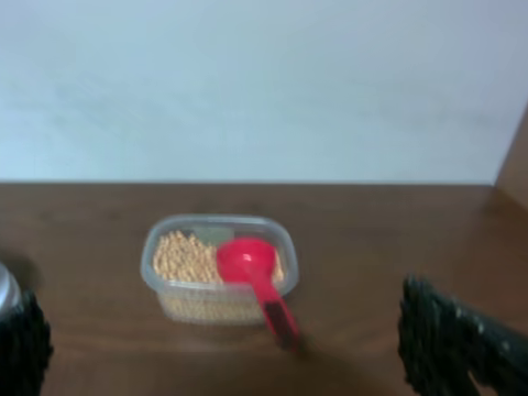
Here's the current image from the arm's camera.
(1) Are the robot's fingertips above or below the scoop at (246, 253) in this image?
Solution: below
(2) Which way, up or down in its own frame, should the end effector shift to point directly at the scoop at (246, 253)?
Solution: down
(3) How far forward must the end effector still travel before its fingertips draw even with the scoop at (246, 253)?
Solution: 26.0 cm
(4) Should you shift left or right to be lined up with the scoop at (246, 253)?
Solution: right
